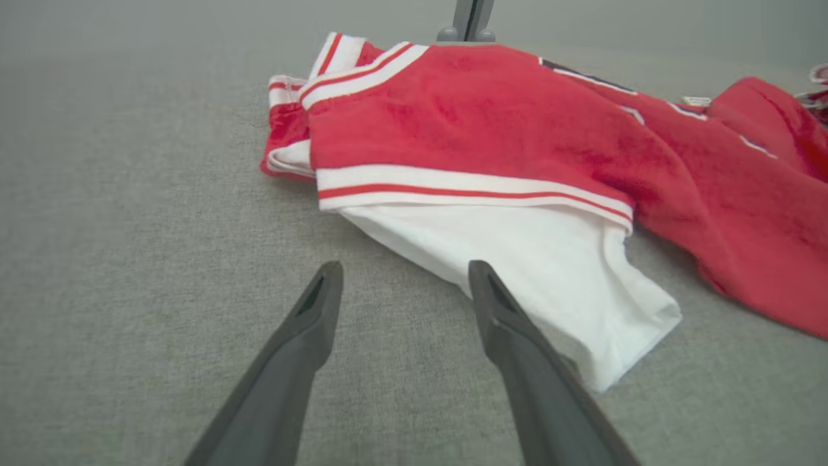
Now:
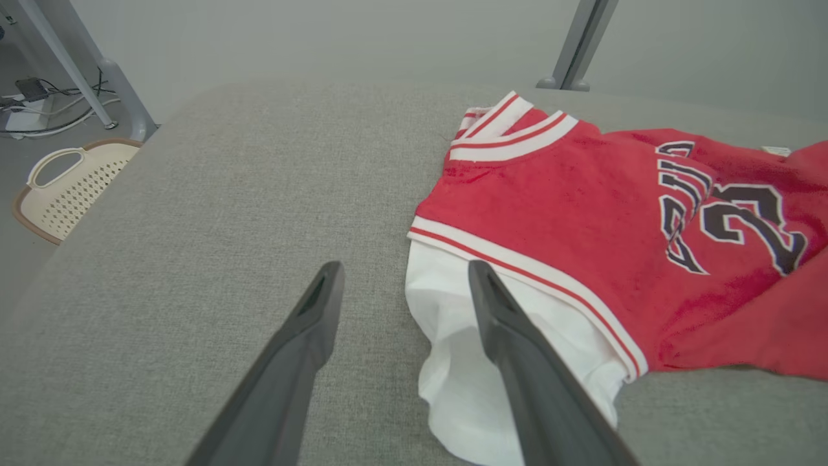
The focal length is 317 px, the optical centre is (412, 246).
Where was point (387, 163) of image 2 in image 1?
[176, 179]
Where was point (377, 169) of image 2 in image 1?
[159, 193]
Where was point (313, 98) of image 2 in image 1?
[87, 82]
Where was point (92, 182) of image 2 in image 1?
out of view
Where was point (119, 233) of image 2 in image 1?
out of view
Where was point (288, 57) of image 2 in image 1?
[115, 21]
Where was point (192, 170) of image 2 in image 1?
out of view
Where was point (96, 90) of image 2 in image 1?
out of view
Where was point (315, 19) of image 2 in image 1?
out of view
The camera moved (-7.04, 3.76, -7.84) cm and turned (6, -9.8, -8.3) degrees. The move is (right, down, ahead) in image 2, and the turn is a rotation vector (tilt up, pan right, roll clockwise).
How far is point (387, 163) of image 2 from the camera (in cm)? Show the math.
In image 1: (176, 179)
Lens distortion: small
Corrected for the turn = (176, 179) rotated by (-6, 9.8, 8.3) degrees = (263, 192)
Disparity in x = 263 − 387 = -124 px
Pixels from centre = 263 − 412 = -149 px
Depth = (focal length × move right − pixels from centre × move ahead) / disparity = (317 × (-7.04) − (-149) × (-7.84)) / (-124) = (-2231.68 − 1168.16) / (-124) = -3399.84 / (-124) = 27.4 cm
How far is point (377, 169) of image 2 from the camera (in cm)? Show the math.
In image 1: (159, 193)
Lens distortion: small
Corrected for the turn = (159, 193) rotated by (-6, 9.8, 8.3) degrees = (247, 203)
Disparity in x = 247 − 377 = -130 px
Pixels from centre = 247 − 412 = -165 px
Depth = (focal length × move right − pixels from centre × move ahead) / disparity = (317 × (-7.04) − (-165) × (-7.84)) / (-130) = (-2231.68 − 1293.6) / (-130) = -3525.28 / (-130) = 27.1 cm
